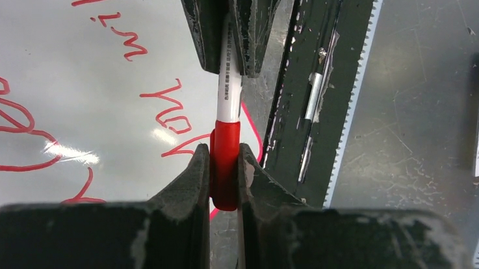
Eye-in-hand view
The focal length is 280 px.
the board at pixel <83, 89> side relative to gripper (left/right)	left
the board at pixel <83, 89> depth along approach from the fingertips	3 in
distance from camera to the red marker	5 in
